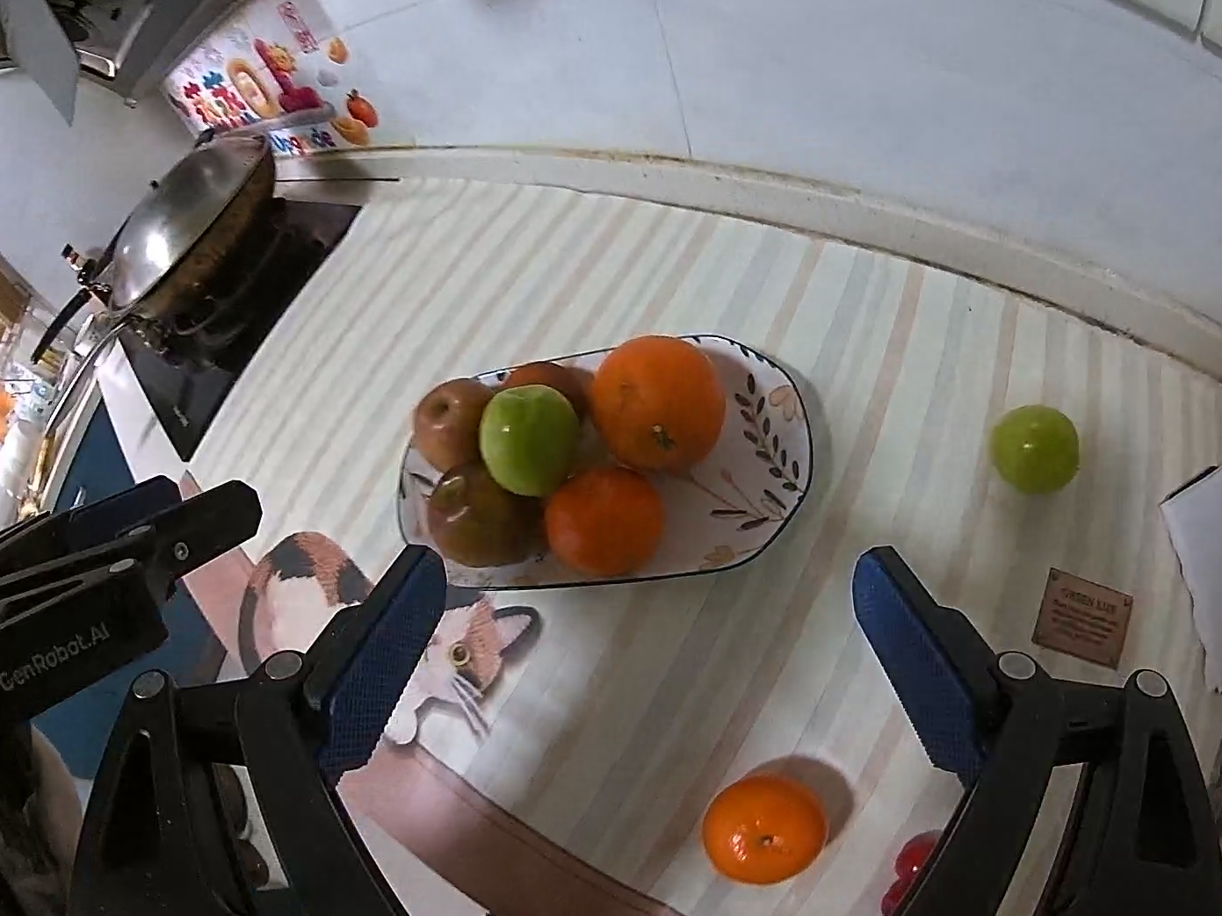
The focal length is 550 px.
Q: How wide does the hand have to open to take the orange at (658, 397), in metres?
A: 0.072 metres
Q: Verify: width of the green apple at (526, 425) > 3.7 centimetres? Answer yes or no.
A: yes
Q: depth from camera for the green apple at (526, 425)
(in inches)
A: 11.0 inches
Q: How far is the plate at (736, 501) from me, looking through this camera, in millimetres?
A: 318 millimetres
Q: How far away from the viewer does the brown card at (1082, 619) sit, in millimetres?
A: 232 millimetres
